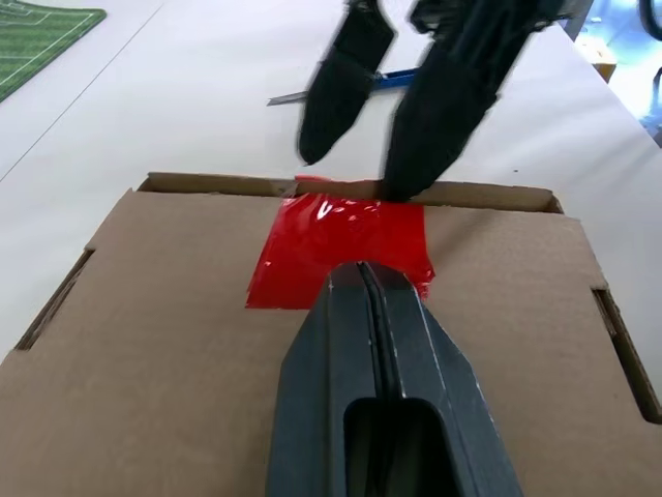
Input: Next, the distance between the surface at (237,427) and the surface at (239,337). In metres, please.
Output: 0.022 metres
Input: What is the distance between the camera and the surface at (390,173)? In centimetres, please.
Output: 13.5 centimetres
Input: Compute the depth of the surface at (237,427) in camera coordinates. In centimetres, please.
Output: 8.2 centimetres
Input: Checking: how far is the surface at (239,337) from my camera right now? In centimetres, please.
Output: 9.8 centimetres
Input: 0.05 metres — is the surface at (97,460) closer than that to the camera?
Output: No
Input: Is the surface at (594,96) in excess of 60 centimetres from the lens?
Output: No
